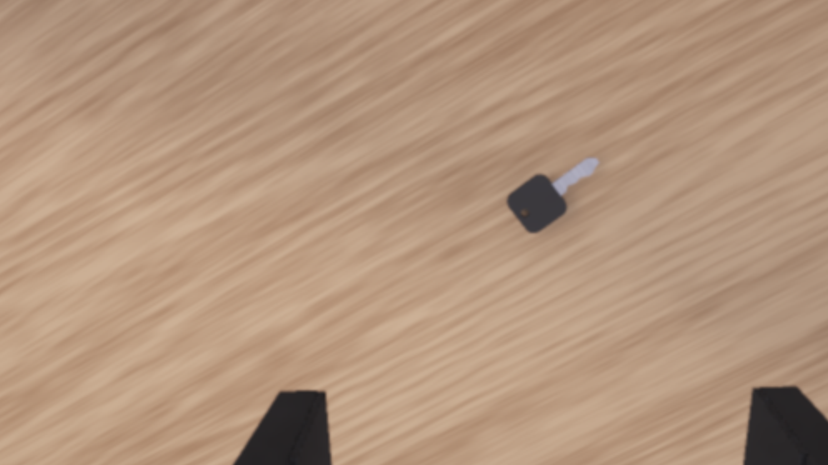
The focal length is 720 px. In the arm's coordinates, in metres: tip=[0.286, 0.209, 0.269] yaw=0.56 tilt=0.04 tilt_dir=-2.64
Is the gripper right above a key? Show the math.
Key: at (545, 197)
Spot straight below the gripper: (524, 192)
Offset right in the picture ~ 0.010 m
Offset up in the picture ~ -0.003 m
Picture right, in the arm's axes = (cos(yaw), sin(yaw)) = (cos(0.56), sin(0.56)) = (0.847, 0.531)
Picture up, in the arm's axes = (-sin(yaw), cos(yaw)) = (-0.531, 0.847)
Move = offset right * picture right + offset up * picture up = 0.010 * (0.847, 0.531) + (-0.003) * (-0.531, 0.847) = (0.010, 0.003) m
Goal = tip + move = (0.286, 0.209) + (0.010, 0.003) = (0.296, 0.212) m
Distance to move = sqrt(0.010**2 + 0.003**2) = 0.010 m
Lined up (within 0.02 m)? 0.010 < 0.02, so yes
